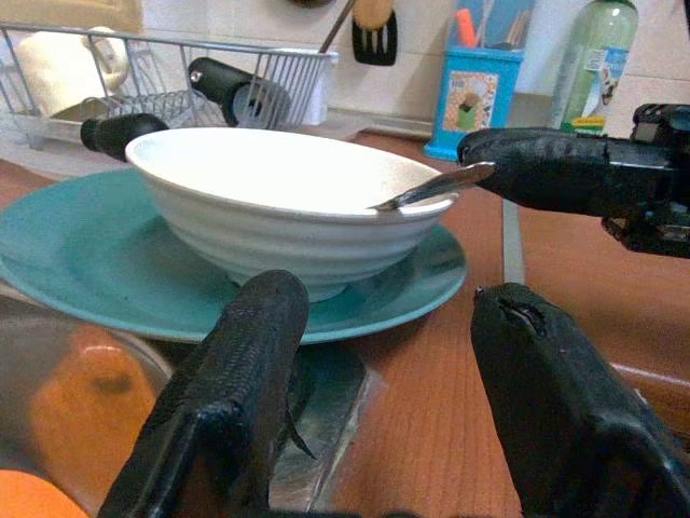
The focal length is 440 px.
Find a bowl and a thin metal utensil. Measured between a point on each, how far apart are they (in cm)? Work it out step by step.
Bowl: at (313, 193), depth: about 28.8 cm
Thin metal utensil: at (449, 182), depth: about 15.2 cm
Gap across the image: about 6.1 cm
Depth gap = 28.8 - 15.2 = 13.6 cm
Straight-line distance = sqrt(gap across the image^2 + depth gap^2) = sqrt(6.1^2 + 13.6^2) = 14.9 cm
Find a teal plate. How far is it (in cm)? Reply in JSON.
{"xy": [90, 248], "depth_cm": 20.9}
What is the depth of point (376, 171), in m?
0.279
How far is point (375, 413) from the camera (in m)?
0.174
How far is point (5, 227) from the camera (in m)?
0.190
